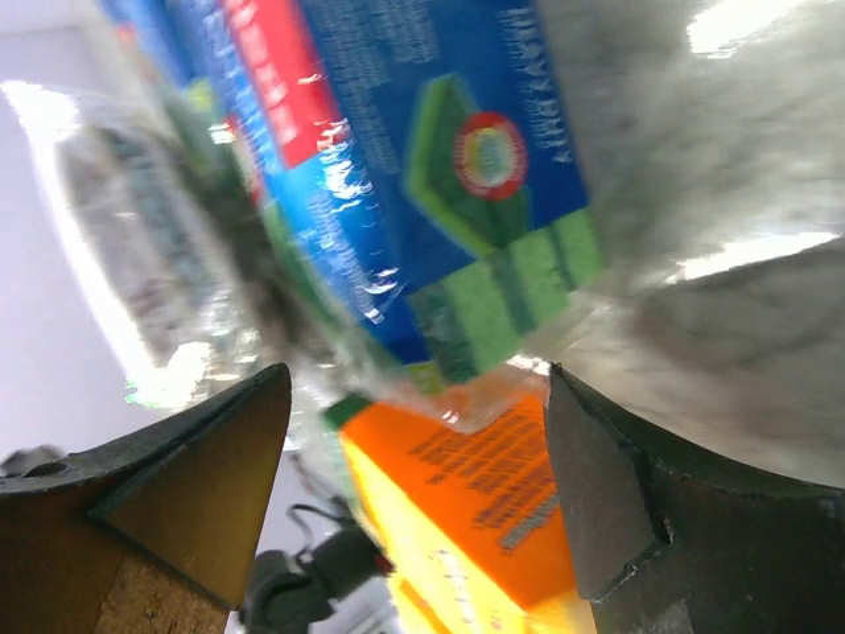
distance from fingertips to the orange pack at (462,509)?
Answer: roughly 4.2 cm
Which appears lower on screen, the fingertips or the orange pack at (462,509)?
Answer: the orange pack at (462,509)
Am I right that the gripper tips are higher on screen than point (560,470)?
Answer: yes
